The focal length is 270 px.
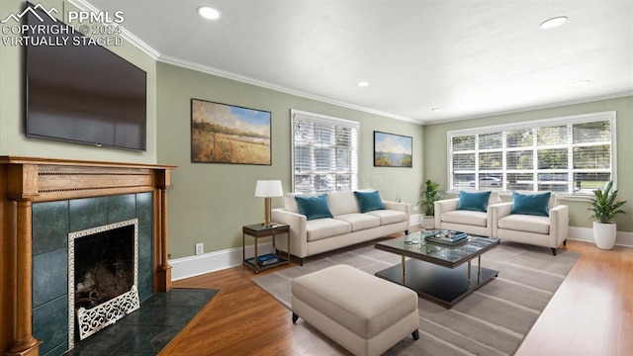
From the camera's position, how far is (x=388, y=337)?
66.4 inches

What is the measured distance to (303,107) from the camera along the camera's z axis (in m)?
4.37

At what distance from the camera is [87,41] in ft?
6.65

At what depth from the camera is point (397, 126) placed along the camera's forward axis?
6.14 metres

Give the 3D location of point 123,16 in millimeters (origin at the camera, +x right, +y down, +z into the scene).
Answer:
(-1579, -1321, 2207)

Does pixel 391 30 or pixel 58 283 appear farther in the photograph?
pixel 391 30

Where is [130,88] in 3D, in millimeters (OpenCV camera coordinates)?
(-1699, -816, 2463)

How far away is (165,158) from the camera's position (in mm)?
3029

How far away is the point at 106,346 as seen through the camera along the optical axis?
182 cm

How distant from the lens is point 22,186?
57.9 inches

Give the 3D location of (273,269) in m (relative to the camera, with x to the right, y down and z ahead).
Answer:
(-0.53, 1.13, 3.35)

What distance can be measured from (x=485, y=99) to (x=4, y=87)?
5659 millimetres

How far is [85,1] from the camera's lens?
2012 millimetres

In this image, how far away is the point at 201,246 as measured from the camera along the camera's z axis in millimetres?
3242

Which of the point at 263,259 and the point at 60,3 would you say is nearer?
the point at 60,3

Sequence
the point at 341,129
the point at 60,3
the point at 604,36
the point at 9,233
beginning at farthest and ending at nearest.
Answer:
1. the point at 341,129
2. the point at 604,36
3. the point at 60,3
4. the point at 9,233

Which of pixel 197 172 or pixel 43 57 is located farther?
pixel 197 172

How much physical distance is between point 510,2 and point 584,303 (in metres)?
2.63

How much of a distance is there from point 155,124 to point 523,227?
5179 millimetres

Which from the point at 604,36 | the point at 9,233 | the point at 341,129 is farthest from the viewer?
the point at 341,129

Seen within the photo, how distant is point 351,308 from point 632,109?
574cm

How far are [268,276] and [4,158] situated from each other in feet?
7.79

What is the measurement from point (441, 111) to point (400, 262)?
11.6ft
